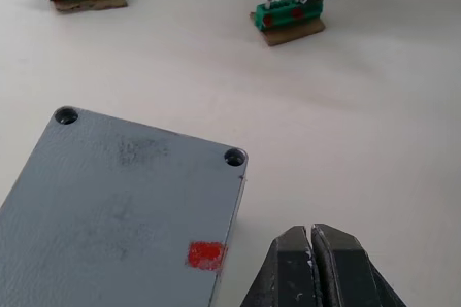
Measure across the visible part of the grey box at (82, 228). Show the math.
True span ~ 7.1 cm
Edge pixels: (2, 206), (220, 266)
Apparent span = sqrt((220 - 2)**2 + (266 - 206)**2) = 226 px
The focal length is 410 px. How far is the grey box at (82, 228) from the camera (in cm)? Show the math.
Distance from the camera = focal length * true span / apparent span = 410 * 7.1 / 226 = 12.9 cm
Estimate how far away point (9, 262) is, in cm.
11.8
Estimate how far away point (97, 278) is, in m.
0.120
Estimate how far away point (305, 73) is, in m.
0.251
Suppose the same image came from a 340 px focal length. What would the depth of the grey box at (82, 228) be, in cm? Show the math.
Distance from the camera = focal length * true span / apparent span = 340 * 7.1 / 226 = 10.7 cm
